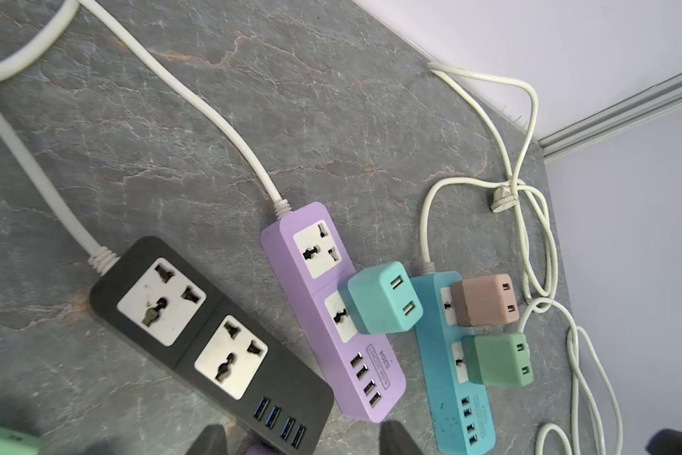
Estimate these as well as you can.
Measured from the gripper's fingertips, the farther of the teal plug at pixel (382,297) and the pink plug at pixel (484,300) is the pink plug.
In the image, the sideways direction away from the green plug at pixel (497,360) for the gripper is left.
